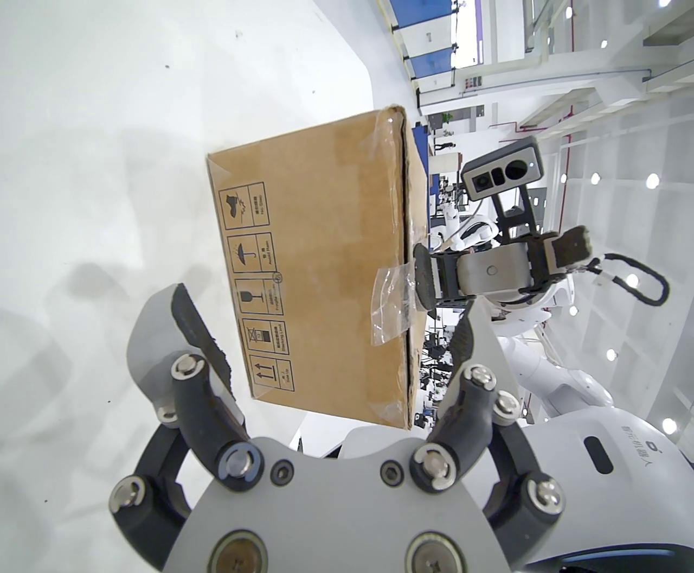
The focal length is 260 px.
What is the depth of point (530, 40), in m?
4.324
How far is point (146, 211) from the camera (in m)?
0.169
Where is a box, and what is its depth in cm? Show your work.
Location: (321, 214)
Edges: (308, 128), (362, 420)
Span in pixels = √((362 - 308)² + (420 - 128)²) = 297 px
Physical span ≈ 23.3 cm
Depth = focal length · physical span / span in pixels = 260 · 23.3 / 297 = 20.4 cm
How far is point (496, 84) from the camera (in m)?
4.840
